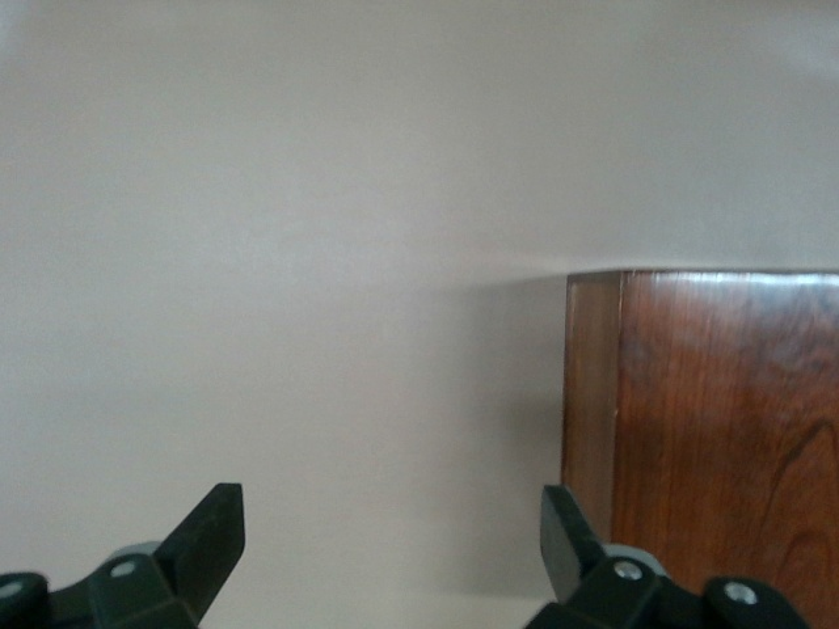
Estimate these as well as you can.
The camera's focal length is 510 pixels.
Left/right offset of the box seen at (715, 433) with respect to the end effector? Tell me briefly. It's 9.4 inches to the right.
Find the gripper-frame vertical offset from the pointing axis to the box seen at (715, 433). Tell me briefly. Shift 1.8 inches down.
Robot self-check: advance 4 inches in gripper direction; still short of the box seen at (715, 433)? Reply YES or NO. YES
